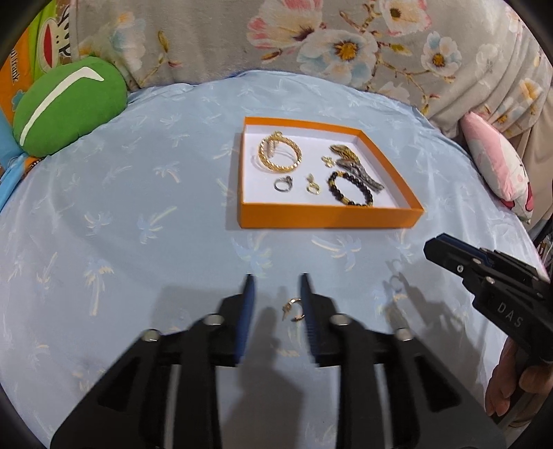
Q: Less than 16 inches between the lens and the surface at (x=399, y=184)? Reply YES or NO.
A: YES
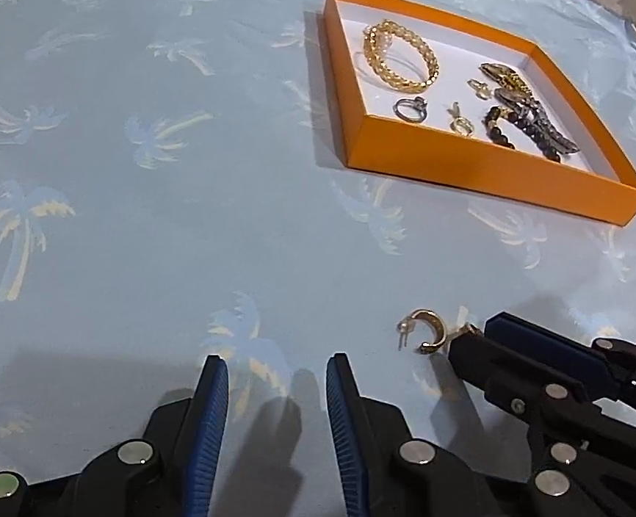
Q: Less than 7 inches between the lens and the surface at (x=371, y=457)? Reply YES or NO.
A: YES
